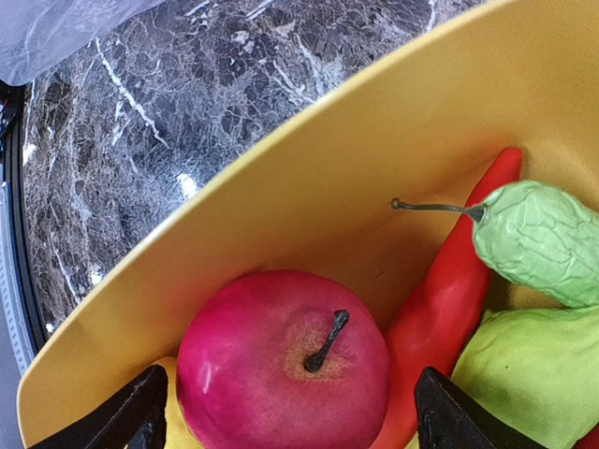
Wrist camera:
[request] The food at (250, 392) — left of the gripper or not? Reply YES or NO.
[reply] YES.
